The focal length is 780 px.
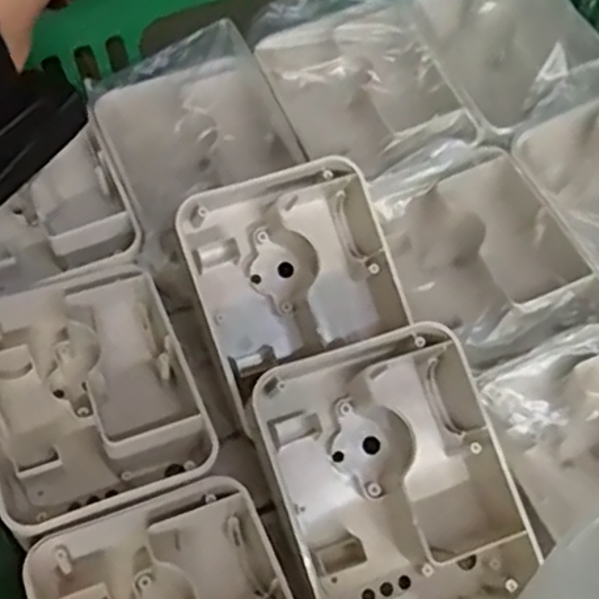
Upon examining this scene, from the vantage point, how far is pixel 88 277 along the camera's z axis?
0.404 meters

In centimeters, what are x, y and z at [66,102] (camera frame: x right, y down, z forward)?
(-10.6, -8.9, 35.3)

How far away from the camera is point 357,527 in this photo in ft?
1.177

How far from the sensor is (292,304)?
0.407 metres

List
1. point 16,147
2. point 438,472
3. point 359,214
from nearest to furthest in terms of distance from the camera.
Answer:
point 16,147, point 438,472, point 359,214

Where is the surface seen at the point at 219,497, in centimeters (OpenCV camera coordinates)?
(-3.6, 8.8, 34.4)

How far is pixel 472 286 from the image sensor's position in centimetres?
44.2

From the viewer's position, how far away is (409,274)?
0.447m

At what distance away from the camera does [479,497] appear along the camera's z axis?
1.220 ft

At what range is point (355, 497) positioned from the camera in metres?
0.361

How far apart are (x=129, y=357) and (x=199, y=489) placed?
104 mm

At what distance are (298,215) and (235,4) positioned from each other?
147 mm

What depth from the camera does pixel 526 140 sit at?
1.479 ft

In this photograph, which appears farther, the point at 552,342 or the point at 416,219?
the point at 416,219

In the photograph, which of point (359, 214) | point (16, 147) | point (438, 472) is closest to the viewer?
point (16, 147)

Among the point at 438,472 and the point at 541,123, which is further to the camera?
the point at 541,123

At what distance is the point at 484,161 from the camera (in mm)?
444

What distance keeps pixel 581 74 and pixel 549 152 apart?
0.055 metres

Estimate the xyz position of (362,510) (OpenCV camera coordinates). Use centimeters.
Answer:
(2.9, 9.8, 36.0)

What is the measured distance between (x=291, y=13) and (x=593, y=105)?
0.616ft

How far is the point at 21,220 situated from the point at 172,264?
11.4 centimetres

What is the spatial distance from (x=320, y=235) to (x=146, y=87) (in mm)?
138
